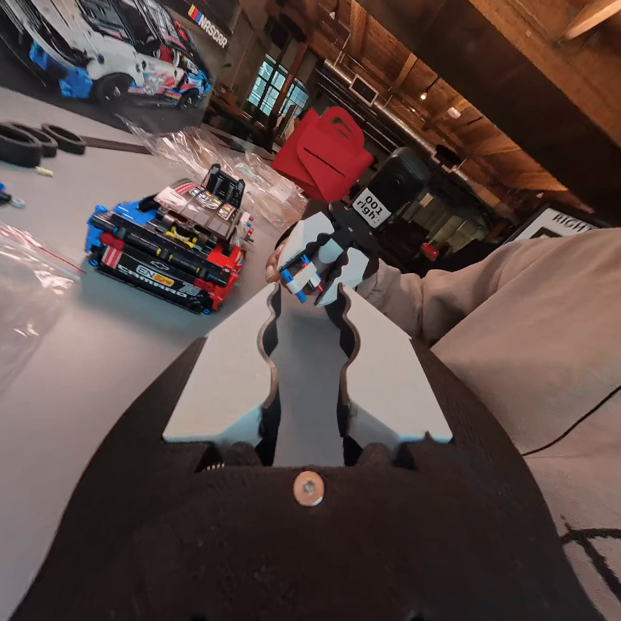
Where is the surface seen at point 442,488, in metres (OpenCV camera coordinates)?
(0.026, 0.035, 0.051)

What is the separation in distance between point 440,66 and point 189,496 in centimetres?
498.8

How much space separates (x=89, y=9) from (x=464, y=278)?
677 mm

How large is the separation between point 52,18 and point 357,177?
2.869 feet

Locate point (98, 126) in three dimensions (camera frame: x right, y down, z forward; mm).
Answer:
(-372, -323, 457)

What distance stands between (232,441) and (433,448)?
4.8cm

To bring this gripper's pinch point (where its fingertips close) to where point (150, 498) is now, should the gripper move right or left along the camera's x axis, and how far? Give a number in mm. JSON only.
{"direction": "left", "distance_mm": 32}

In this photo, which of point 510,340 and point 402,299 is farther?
point 402,299

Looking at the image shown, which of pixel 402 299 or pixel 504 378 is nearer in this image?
pixel 504 378

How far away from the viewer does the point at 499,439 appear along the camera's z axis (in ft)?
0.21

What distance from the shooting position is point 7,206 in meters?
0.21

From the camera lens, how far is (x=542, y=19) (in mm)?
2713

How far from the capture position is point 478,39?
2.98 m

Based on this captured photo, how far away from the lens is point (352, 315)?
107 mm

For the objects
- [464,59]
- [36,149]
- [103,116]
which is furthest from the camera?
[464,59]

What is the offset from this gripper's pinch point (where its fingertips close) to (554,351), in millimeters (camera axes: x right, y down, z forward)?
(223, 52, 86)

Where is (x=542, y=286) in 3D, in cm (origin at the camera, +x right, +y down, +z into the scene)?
(26.8, -2.8, 30.1)

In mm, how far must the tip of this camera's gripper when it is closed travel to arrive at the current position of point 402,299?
304

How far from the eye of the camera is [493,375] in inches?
10.63

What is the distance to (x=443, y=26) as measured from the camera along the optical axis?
304.7cm

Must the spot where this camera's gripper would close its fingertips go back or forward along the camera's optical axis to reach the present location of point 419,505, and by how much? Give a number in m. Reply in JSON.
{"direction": "back", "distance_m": 0.105}

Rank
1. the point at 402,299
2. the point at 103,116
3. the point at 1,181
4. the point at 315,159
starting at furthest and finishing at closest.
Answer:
the point at 315,159 > the point at 103,116 > the point at 402,299 > the point at 1,181

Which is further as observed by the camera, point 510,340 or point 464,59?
point 464,59

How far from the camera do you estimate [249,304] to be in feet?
0.37

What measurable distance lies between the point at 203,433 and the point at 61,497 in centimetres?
11.0

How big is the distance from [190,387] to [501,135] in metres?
6.60

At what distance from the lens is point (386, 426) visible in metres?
0.07
